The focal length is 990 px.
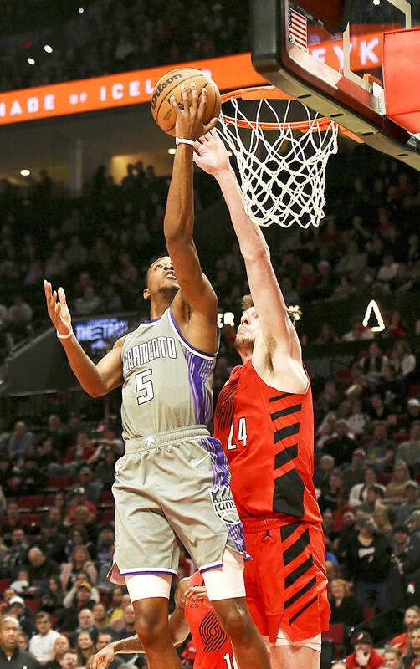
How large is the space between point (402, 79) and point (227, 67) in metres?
8.08

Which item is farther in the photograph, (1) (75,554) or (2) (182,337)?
(1) (75,554)

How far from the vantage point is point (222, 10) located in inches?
768

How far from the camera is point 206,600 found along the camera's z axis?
407 centimetres

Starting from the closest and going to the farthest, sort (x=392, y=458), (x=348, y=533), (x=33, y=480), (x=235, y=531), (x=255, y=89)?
(x=235, y=531)
(x=255, y=89)
(x=348, y=533)
(x=392, y=458)
(x=33, y=480)

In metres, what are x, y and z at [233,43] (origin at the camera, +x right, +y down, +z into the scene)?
(0.45, -5.48, 18.53)

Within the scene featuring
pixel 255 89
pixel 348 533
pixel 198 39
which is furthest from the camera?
pixel 198 39

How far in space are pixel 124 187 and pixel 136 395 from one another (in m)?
16.6

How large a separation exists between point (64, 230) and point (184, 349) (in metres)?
16.8

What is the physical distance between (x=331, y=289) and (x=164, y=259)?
1115 cm

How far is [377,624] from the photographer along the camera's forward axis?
340 inches

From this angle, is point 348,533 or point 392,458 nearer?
point 348,533

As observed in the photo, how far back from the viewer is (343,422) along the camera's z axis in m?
12.5

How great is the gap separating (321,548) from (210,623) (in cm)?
62

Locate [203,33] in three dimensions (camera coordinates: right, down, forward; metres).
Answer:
(-0.12, -5.94, 19.42)

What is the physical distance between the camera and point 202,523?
377 centimetres

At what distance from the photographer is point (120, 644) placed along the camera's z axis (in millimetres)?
4559

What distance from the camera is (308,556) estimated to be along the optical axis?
420 cm

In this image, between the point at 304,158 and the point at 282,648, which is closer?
the point at 282,648

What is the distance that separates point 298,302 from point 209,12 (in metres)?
7.60

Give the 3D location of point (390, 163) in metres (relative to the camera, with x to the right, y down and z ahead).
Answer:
(3.10, -2.94, 16.94)

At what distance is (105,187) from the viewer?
67.3ft

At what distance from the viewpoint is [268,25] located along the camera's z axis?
3.76m
